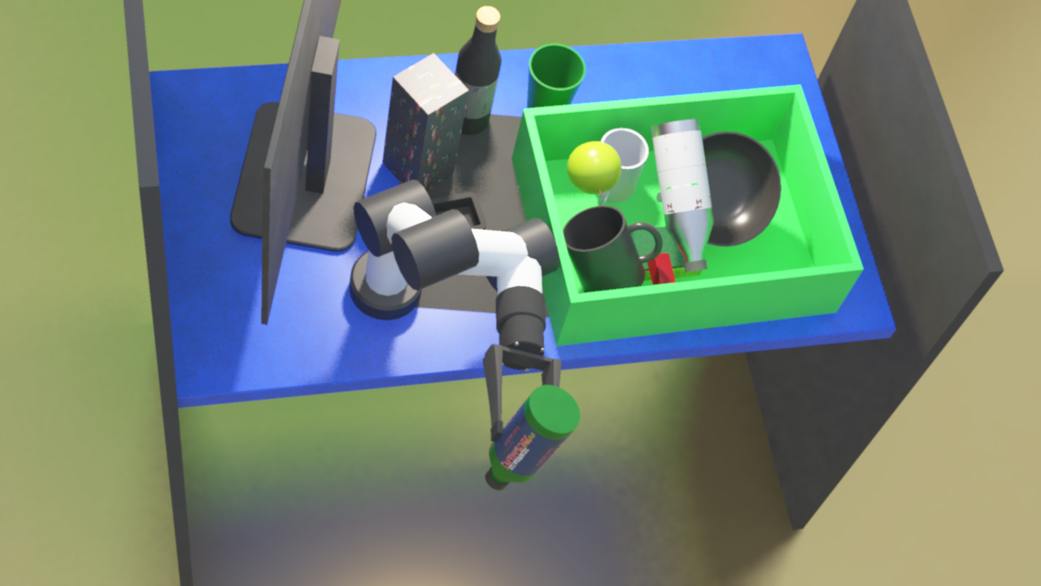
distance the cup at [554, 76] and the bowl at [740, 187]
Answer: Close to 0.31 meters.
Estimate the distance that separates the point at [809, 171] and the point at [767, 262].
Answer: Best guess: 0.14 meters.
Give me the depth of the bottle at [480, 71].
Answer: Somewhere near 2.25 meters.
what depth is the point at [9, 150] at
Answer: About 3.14 meters from the camera.
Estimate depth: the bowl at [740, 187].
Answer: The depth is 2.32 meters.
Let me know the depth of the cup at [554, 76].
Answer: Close to 2.39 meters.
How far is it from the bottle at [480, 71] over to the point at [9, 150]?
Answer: I get 1.26 meters.
